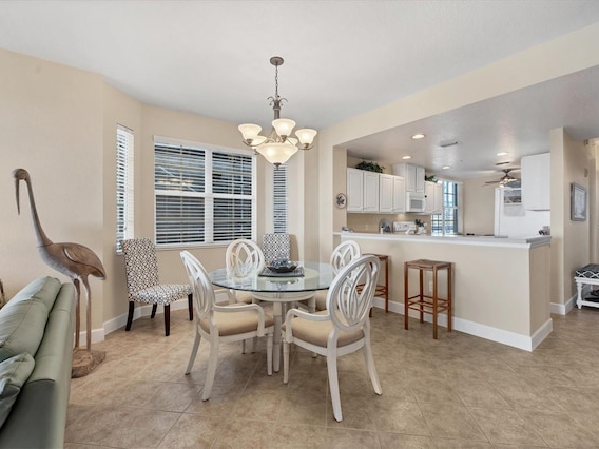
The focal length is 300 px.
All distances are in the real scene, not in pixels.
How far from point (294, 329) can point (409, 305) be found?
188cm

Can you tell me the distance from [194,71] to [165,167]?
1.56 metres

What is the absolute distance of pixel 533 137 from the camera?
4.37m

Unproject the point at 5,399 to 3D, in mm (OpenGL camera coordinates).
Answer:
(-743, -444, -742)

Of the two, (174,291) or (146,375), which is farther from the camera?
(174,291)

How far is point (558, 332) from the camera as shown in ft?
10.9

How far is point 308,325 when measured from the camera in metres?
2.17

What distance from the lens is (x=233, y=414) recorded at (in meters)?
1.93

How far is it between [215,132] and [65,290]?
10.5 feet

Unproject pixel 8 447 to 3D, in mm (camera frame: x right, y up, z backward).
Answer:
(-727, -558, -735)

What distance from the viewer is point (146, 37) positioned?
245cm

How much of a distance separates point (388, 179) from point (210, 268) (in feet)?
12.1

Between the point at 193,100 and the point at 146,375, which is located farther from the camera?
the point at 193,100

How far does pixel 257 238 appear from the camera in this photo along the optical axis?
15.8ft

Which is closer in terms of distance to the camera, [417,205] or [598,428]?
[598,428]

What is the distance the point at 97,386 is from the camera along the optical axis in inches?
89.0

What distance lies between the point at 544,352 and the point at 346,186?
3206mm

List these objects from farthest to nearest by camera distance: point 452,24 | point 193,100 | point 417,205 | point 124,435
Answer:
point 417,205
point 193,100
point 452,24
point 124,435

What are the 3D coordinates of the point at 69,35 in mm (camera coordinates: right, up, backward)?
(-1905, 1564, -2429)

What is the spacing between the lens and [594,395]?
214cm

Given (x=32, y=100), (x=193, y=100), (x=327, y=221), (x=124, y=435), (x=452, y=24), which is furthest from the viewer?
(x=327, y=221)

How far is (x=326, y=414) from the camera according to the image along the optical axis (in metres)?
1.93

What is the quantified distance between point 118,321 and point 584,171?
7.16 meters
